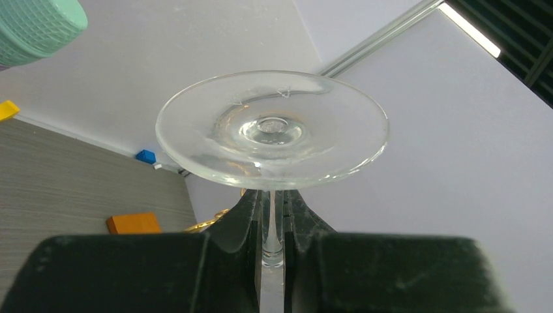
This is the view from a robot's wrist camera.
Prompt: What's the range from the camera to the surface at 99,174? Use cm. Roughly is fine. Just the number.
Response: 65

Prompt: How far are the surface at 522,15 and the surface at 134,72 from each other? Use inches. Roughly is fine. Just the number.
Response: 89

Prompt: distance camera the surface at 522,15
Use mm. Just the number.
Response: 1735

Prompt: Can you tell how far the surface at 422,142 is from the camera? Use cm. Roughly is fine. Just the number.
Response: 69

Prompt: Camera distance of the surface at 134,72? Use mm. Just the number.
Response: 599

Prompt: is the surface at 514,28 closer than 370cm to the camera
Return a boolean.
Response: true

